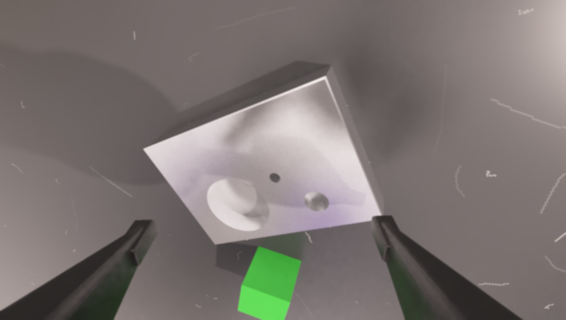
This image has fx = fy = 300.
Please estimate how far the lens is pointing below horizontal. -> 53°
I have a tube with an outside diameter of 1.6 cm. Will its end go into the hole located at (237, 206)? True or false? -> true
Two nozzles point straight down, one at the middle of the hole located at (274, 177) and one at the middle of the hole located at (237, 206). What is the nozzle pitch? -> 3.0 cm
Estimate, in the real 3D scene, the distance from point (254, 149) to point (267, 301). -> 9.2 cm
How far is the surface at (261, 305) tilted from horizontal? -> 0°
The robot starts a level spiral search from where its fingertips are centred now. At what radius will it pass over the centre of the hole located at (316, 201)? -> 1.8 cm
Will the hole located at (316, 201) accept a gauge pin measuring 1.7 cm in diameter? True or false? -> false
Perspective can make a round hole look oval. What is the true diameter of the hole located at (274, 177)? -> 0.5 cm
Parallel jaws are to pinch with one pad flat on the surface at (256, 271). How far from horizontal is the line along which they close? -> 0°
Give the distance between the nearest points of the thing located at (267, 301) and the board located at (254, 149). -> 2.0 cm
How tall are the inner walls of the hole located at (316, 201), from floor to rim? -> 0.7 cm
